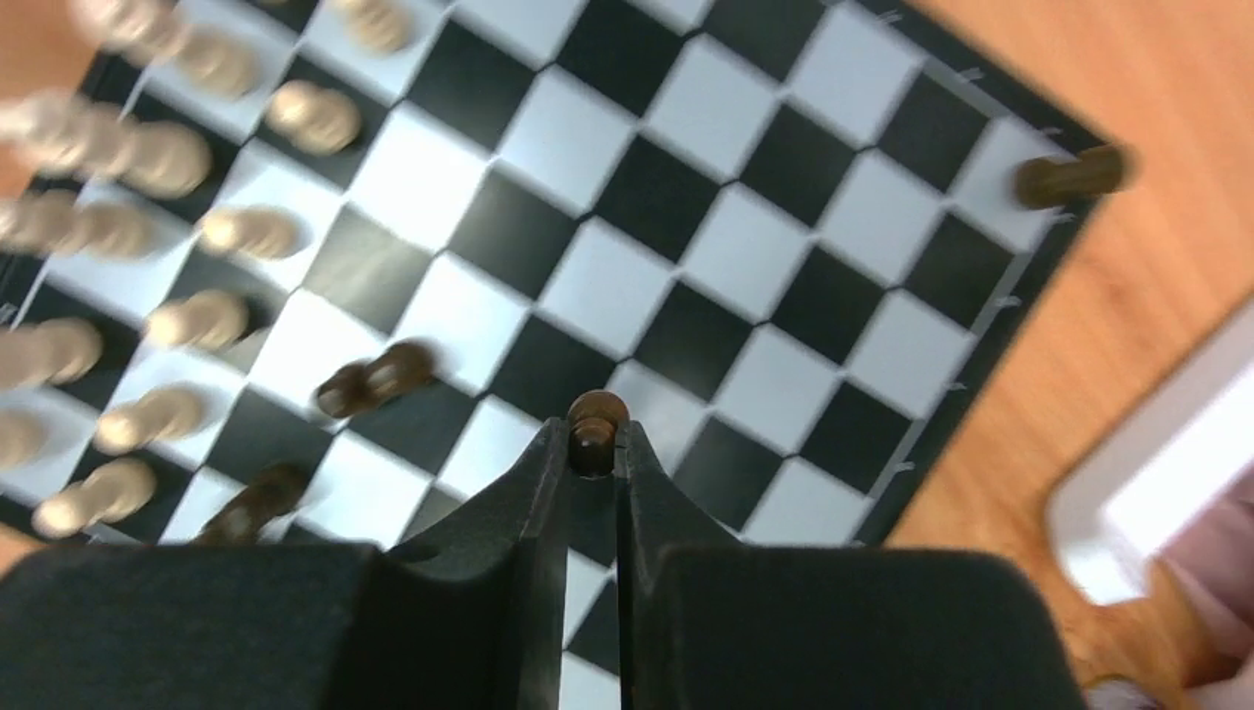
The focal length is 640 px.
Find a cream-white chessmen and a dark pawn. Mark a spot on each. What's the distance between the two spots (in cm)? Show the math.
Cream-white chessmen: pixel (311, 111), depth: about 16.1 cm
Dark pawn: pixel (1052, 181), depth: about 18.7 cm
Offset across the image: about 20.7 cm
Depth offset = 18.7 - 16.1 = 2.6 cm
Straight-line distance = sqrt(offset across the image^2 + depth offset^2) = sqrt(20.7^2 + 2.6^2) = 20.9 cm
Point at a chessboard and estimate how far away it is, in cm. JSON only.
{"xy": [664, 198], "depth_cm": 19.4}
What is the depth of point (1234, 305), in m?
0.230
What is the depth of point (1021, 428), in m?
0.230
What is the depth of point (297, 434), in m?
0.194
